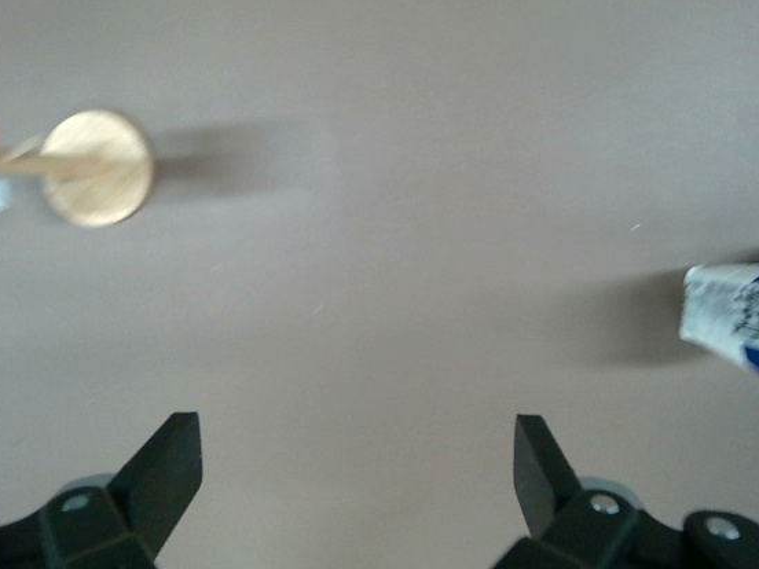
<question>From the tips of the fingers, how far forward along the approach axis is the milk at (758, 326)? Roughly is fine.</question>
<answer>26 centimeters more.</answer>
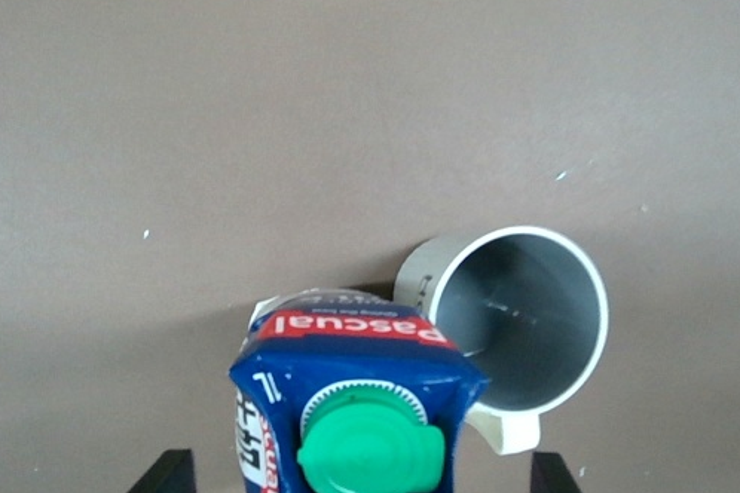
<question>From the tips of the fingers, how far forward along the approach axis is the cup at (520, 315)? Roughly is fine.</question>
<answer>16 centimeters more.</answer>
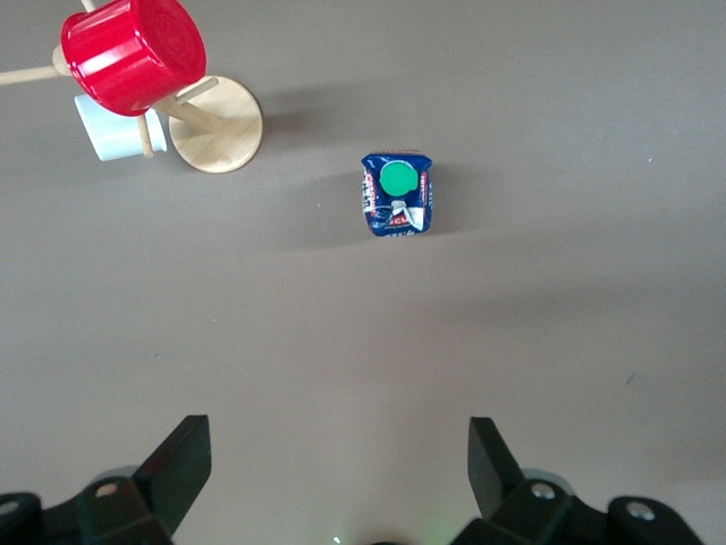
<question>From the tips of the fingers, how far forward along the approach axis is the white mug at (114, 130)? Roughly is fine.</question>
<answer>27 centimeters more.</answer>
